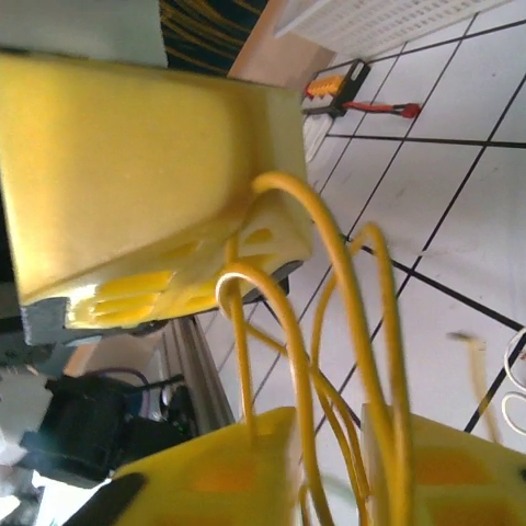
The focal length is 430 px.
Query: The white basket at (356,27) sideways from the fingers: how far in cm?
Result: 3.3 centimetres right.
Query: In this camera frame, is the white basket at (356,27) above or below where the gripper is pointing, i.e. should it move up or down?
Result: Up.
